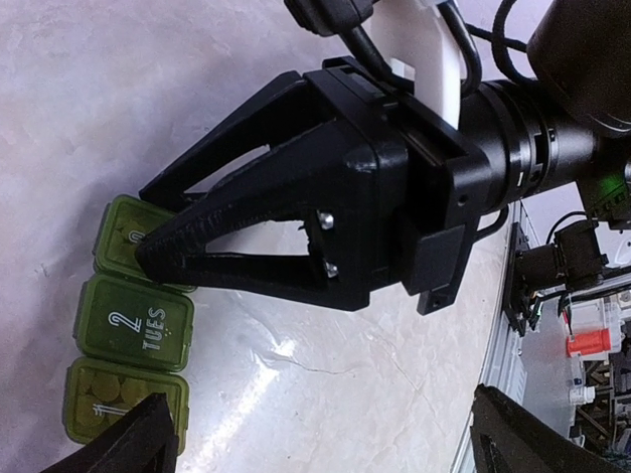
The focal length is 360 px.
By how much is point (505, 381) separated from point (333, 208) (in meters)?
0.377

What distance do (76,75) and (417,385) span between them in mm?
286

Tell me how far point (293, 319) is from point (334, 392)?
0.050m

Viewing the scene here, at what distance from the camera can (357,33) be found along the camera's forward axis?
0.302 ft

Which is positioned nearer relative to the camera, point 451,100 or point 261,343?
point 451,100

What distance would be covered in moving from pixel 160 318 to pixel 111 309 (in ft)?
0.059

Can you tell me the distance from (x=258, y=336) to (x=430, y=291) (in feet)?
0.296

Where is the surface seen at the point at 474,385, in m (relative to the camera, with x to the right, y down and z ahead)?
(0.152, 0.143, 0.298)

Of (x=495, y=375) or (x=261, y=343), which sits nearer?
(x=261, y=343)

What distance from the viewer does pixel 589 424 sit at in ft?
7.598

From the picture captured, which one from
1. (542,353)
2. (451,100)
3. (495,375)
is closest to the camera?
(451,100)

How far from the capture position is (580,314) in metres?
0.703

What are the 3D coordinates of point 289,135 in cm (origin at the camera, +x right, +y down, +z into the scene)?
(-1.0, -3.9, 13.5)

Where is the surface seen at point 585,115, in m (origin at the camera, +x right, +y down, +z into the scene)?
(0.101, -0.045, 0.101)

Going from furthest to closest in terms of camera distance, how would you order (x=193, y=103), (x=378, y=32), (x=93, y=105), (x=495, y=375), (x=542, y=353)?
1. (x=542, y=353)
2. (x=495, y=375)
3. (x=193, y=103)
4. (x=93, y=105)
5. (x=378, y=32)

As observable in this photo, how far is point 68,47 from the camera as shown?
13.1cm

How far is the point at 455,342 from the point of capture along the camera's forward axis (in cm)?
29.1

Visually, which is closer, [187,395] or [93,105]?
[187,395]

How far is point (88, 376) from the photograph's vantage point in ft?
0.305

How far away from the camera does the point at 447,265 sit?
0.101 metres

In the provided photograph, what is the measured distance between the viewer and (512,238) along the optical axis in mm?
494

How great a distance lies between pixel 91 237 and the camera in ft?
0.408

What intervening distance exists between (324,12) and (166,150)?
0.367 ft
